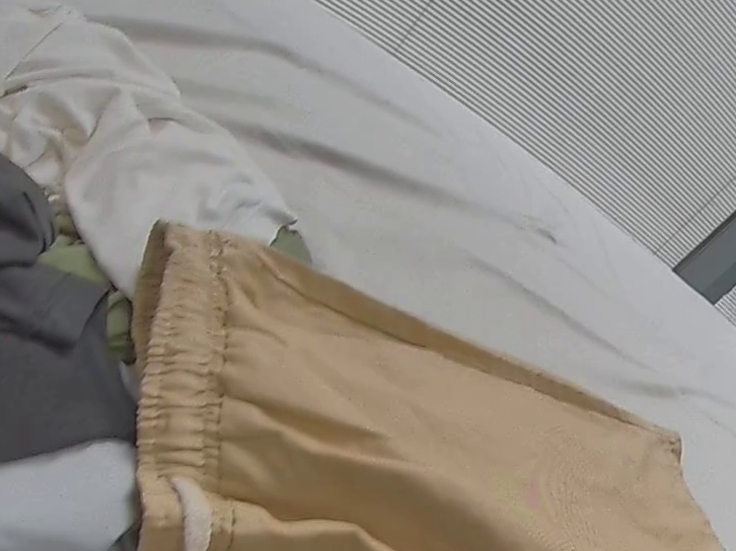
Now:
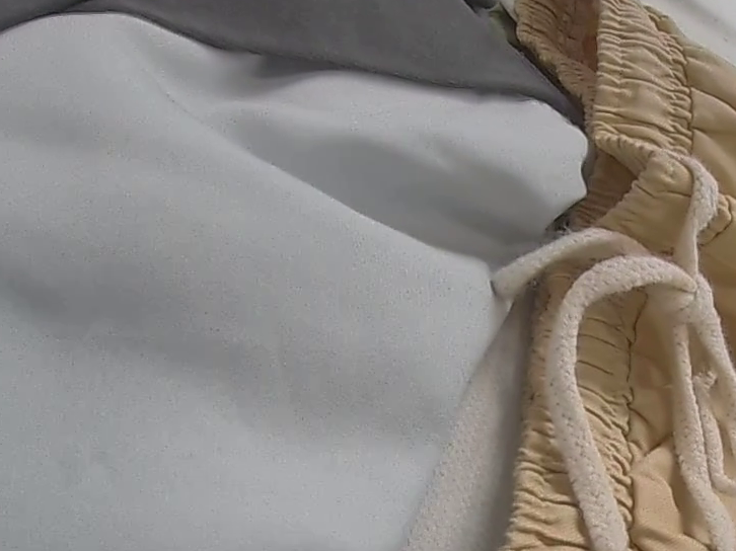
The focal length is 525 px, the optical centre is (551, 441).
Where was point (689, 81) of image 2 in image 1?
[222, 390]
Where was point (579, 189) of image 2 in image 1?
[127, 521]
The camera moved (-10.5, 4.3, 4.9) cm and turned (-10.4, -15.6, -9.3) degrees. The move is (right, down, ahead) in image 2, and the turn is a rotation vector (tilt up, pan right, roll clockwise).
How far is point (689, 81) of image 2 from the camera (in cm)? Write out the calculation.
In image 1: (222, 390)
Lens distortion: too large to triangulate
Depth ≈ 14.0 cm
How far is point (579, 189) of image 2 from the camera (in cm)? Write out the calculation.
In image 1: (127, 521)
Lens distortion: too large to triangulate
Depth ≈ 12.7 cm
